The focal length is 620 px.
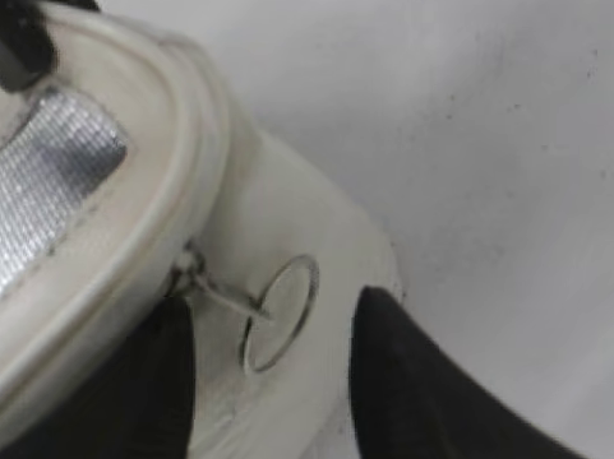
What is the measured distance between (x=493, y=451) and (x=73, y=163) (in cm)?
9.0

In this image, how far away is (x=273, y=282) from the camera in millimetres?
144

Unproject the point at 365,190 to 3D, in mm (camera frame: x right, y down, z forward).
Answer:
(22, -15, 235)

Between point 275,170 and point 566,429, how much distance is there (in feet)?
0.375

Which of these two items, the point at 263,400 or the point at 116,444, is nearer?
the point at 116,444

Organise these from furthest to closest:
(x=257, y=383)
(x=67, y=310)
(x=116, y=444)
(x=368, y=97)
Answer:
1. (x=368, y=97)
2. (x=257, y=383)
3. (x=67, y=310)
4. (x=116, y=444)

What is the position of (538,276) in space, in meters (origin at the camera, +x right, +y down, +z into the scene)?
(0.072, 0.014, 0.200)

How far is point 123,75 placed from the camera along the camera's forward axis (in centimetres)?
11.6

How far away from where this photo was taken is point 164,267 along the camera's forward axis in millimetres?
108

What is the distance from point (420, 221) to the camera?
0.727 ft

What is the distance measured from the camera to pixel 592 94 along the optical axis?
0.212m

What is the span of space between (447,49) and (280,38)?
0.254 ft

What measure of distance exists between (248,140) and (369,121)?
0.412 feet

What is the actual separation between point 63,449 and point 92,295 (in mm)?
36

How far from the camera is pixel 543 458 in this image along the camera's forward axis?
0.070 metres

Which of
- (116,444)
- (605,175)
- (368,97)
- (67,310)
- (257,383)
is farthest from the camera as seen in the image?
(368,97)

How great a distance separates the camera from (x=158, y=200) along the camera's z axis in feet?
0.340

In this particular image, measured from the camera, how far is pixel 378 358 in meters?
0.097

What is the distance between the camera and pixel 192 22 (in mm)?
305

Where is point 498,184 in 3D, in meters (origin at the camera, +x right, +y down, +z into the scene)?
(0.064, -0.015, 0.215)

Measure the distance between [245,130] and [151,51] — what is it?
0.95 inches

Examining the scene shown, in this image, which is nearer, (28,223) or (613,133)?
(28,223)

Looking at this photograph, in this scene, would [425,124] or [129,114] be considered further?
[425,124]
